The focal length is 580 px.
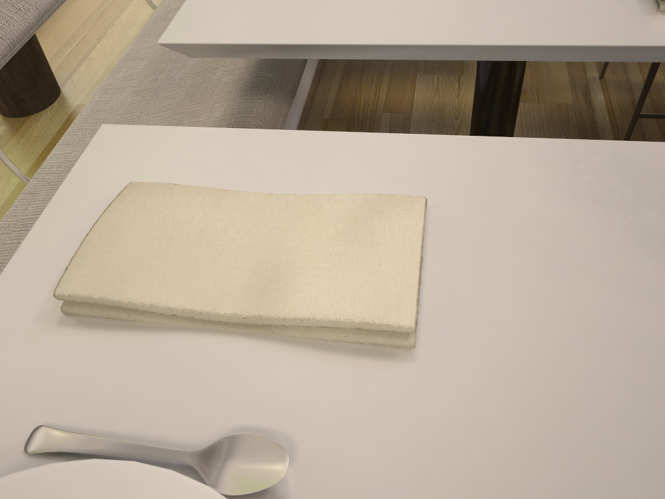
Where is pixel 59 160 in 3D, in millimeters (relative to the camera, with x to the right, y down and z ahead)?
(-524, -125, 1105)

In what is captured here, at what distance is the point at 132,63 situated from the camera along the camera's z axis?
132 centimetres

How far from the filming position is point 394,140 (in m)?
0.55

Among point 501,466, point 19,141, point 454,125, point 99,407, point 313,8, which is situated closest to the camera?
point 501,466

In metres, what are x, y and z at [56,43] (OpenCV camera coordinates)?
(-1.11, -0.73, 2.32)

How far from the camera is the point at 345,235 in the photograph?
452 millimetres

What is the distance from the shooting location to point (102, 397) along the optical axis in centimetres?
40

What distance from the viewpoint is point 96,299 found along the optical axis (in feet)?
1.41

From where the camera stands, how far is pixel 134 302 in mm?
427

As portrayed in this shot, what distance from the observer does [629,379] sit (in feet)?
1.22

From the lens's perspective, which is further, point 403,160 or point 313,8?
point 313,8

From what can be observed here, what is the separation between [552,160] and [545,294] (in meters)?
0.15

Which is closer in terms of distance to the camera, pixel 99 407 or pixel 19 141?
pixel 99 407

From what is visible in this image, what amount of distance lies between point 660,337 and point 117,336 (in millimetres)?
387

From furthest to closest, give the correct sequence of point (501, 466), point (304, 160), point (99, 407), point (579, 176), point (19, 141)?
1. point (19, 141)
2. point (304, 160)
3. point (579, 176)
4. point (99, 407)
5. point (501, 466)

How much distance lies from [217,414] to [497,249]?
0.24 m

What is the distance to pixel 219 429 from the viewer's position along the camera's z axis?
38 centimetres

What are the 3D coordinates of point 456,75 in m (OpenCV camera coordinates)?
(0.41, -0.50, 1.92)

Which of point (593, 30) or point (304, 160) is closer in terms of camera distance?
point (304, 160)

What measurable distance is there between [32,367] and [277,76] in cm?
79

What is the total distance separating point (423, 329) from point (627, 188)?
8.8 inches

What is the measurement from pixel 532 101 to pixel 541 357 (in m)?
1.55

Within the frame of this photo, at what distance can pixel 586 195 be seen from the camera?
48 centimetres
